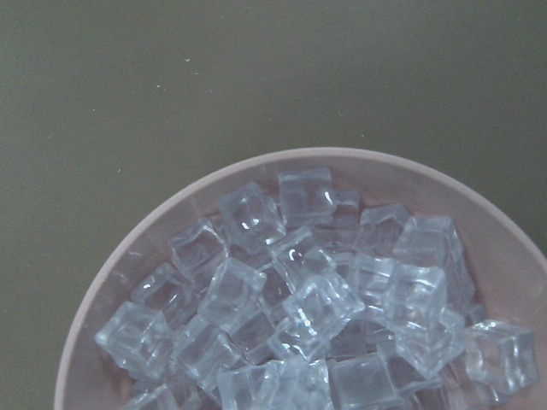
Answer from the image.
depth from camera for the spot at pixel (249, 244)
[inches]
7.1 inches.
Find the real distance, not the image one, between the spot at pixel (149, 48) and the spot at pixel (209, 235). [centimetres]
14.5 centimetres.
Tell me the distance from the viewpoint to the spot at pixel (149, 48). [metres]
0.253 metres.
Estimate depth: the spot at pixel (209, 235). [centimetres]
17.9 centimetres.
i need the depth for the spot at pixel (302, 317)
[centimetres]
18.4 centimetres.
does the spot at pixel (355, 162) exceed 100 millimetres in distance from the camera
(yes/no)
Yes.
